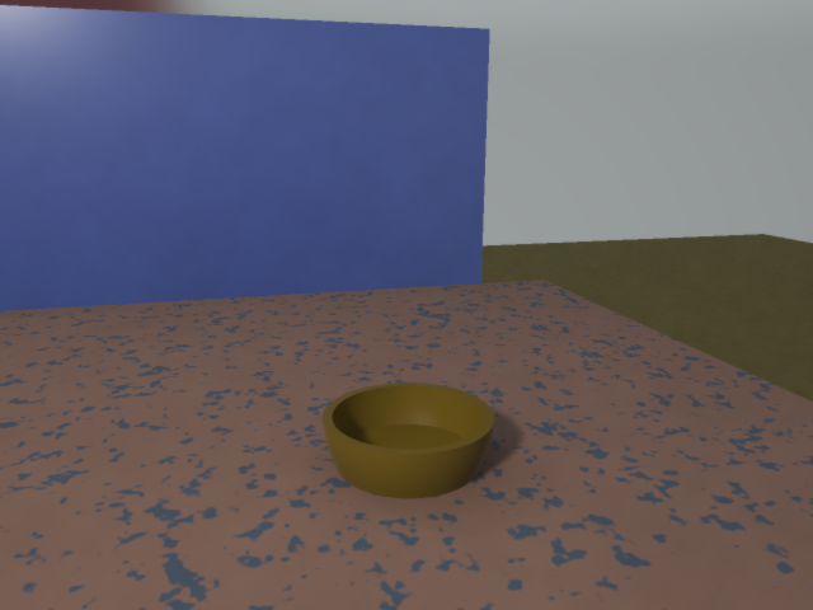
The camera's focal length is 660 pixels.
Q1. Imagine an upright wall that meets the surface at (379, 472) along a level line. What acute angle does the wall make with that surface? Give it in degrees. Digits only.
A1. 12

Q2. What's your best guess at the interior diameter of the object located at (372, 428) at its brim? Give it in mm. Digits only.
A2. 65

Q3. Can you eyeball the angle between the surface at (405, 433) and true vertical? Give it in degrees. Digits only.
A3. 90

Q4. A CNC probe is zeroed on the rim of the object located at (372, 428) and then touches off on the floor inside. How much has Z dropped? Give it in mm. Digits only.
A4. 18

